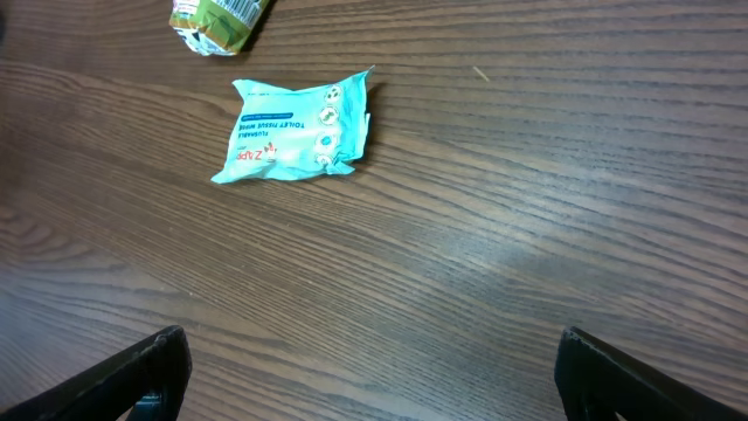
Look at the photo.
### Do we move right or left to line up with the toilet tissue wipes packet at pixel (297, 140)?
Left

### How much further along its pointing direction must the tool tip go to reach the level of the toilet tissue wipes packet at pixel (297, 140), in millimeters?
176 mm

